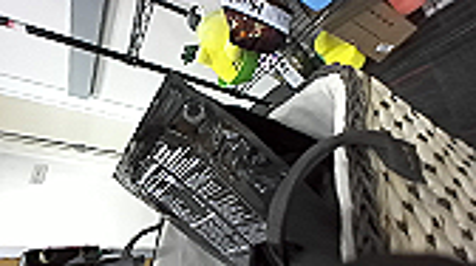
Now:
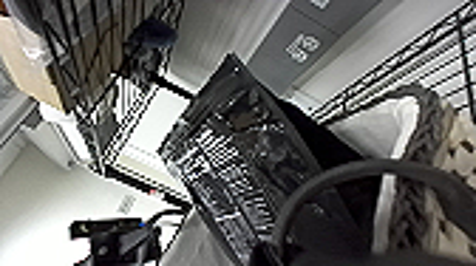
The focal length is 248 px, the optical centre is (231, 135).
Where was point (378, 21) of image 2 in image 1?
out of view
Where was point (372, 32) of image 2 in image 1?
out of view
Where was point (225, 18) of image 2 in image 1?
out of view
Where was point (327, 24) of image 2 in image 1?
out of view
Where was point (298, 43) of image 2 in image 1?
out of view
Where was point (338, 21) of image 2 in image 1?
out of view
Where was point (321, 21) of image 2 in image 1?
out of view
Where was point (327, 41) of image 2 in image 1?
out of view
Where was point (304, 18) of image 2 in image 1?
out of view
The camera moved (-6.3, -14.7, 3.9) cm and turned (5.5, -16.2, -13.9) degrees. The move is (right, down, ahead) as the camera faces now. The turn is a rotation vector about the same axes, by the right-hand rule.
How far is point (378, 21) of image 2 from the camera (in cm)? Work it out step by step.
Match in image 1: out of view, so can't triangulate
Depth: about 45.6 cm
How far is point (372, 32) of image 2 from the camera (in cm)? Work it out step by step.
Match in image 1: out of view, so can't triangulate
Depth: about 48.1 cm
